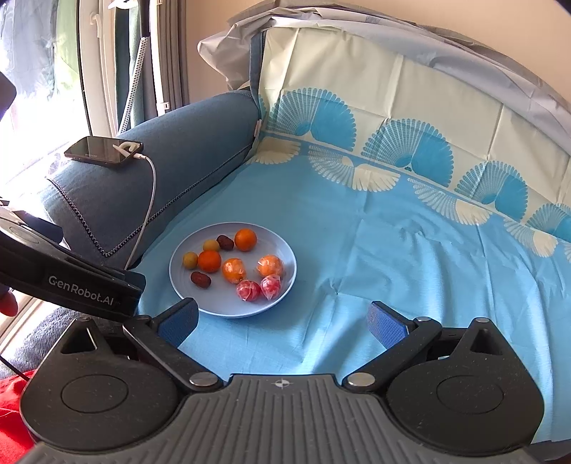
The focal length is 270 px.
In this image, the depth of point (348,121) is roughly 691 mm.
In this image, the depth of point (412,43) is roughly 499 mm.
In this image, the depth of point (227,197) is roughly 568 mm.
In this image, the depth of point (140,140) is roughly 436 mm.
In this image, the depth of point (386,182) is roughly 680 mm.
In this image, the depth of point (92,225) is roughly 326 mm.
